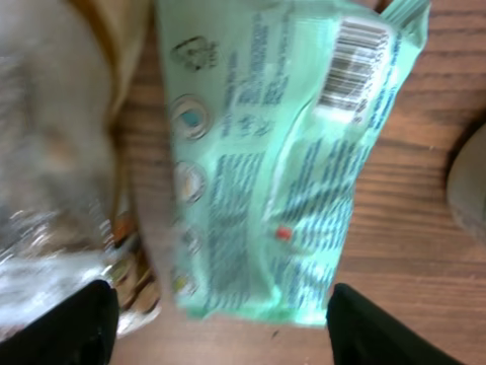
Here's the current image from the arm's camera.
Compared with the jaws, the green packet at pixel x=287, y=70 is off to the right.
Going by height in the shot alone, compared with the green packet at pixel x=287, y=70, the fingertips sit lower.
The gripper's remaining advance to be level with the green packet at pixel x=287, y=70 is 0.025 metres.
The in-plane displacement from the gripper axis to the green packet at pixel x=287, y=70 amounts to 0.019 metres to the right and 0.060 metres up.
